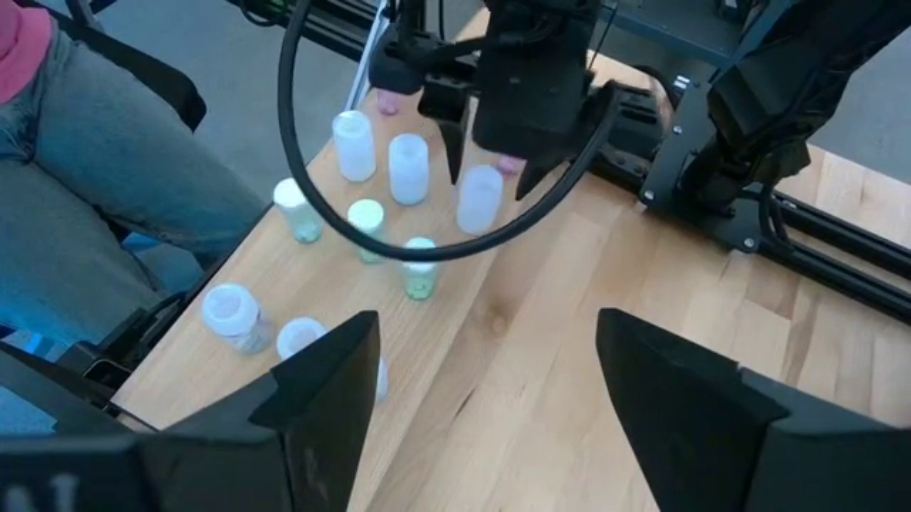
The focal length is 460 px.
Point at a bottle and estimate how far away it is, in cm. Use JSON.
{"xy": [235, 320], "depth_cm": 30.5}
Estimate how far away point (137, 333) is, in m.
0.36
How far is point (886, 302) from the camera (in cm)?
44.9
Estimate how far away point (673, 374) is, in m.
0.08
